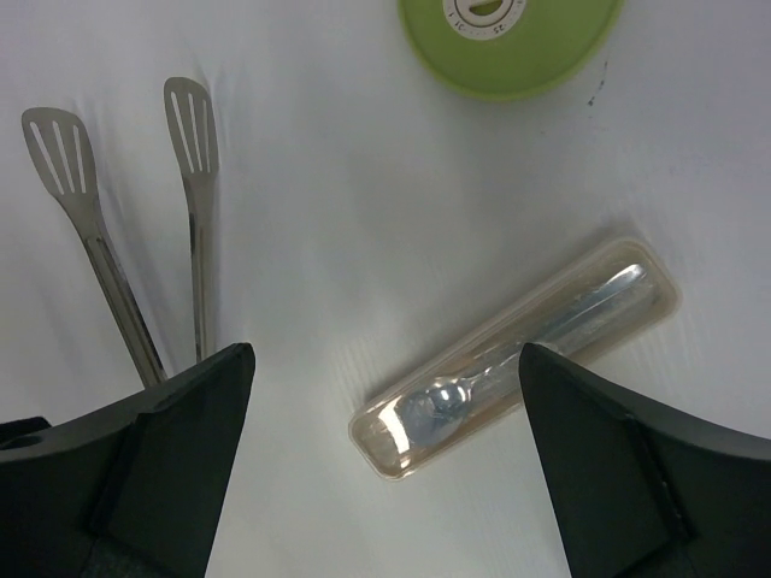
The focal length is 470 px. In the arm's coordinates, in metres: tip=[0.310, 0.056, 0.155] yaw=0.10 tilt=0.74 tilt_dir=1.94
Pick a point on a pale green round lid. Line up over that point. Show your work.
Pale green round lid: pixel (512, 29)
Where the gripper would land: (445, 289)
Error right in the picture ~ 0.035 m
Error up in the picture ~ 0.141 m
Picture right, in the arm's axes = (cos(yaw), sin(yaw)) = (cos(0.10), sin(0.10)) = (0.995, 0.100)
Picture up, in the arm's axes = (-sin(yaw), cos(yaw)) = (-0.100, 0.995)
Move = error right * picture right + error up * picture up = 0.035 * (0.995, 0.100) + 0.141 * (-0.100, 0.995) = (0.021, 0.144) m
New position = tip + move = (0.310, 0.056) + (0.021, 0.144) = (0.331, 0.200) m
Distance to move = sqrt(0.021**2 + 0.144**2) = 0.146 m
Lined up already (within 0.02 m)? 0.146 >= 0.02, so no
